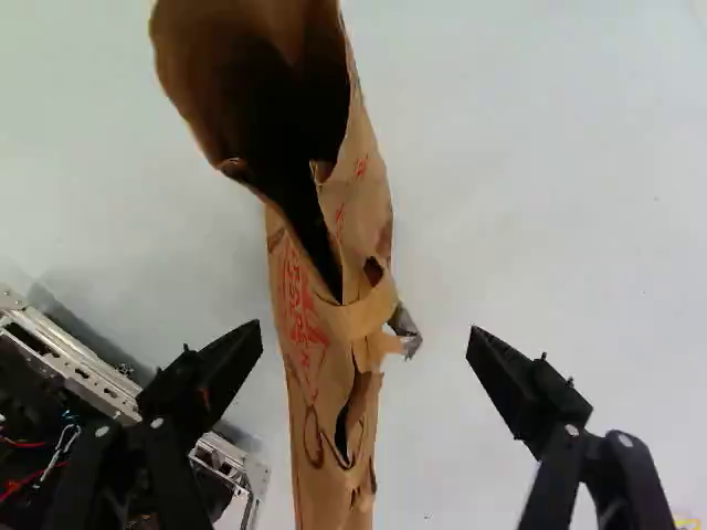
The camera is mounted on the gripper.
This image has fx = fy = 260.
**Tell me the distance between the surface at [558, 437] and the surface at [494, 491]. (Unit: centimetres) Roughly is fine.**
78

**whats closer to the camera the surface at [558, 162] or the surface at [494, 491]**
surface at [558, 162]

**Camera distance of the surface at [589, 328], in centimetres? Roughly is fine.**
54

**More than 4 cm between the camera and the surface at [558, 437]? Yes or no?**
Yes.

**I want the depth gap: how far behind the surface at [440, 103] is the surface at [436, 275], in centimetres? Roughly is fine.**
8

